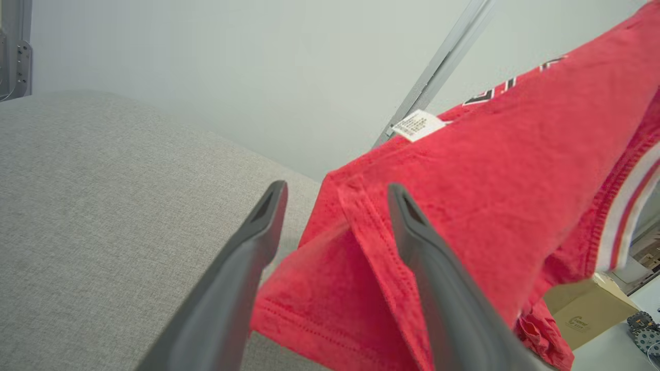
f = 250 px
> is the spot at x=100, y=291 further away than 8.4 centimetres from cam
Write 1 for yes and 0 for no.
1
> is the spot at x=106, y=219 further away than 10 centimetres from cam
Write 1 for yes and 0 for no.
1
> is the spot at x=68, y=107 further away than 80 centimetres from cam
Write 1 for yes and 0 for no.
0
> is the spot at x=584, y=294 further away than 63 centimetres from cam
Write 1 for yes and 0 for no.
1
